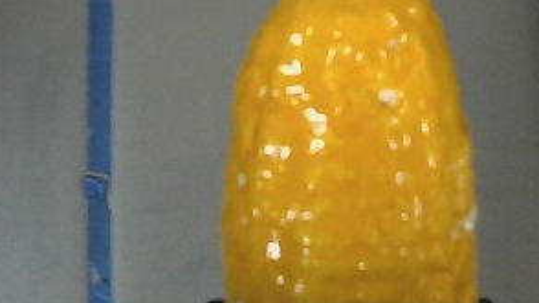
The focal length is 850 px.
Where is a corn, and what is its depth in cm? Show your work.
Position in the image: (351, 182)
Edges: (224, 210), (473, 208)
Span in the image = sqrt((473 - 224)^2 + (210 - 208)^2) = 249 px
Actual span: about 4.0 cm
Distance from the camera = focal length * actual span / span in the image = 850 * 4.0 / 249 = 13.7 cm
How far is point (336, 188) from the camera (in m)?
0.127
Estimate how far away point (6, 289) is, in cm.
34.4
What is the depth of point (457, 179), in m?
0.134
